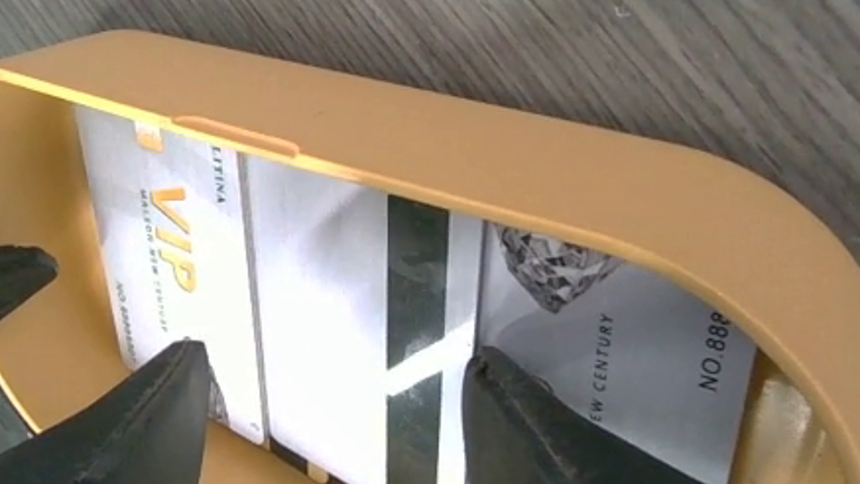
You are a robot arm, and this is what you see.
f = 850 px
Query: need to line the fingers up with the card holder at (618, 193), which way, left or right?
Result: right
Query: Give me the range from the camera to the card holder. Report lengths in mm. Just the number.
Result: 112
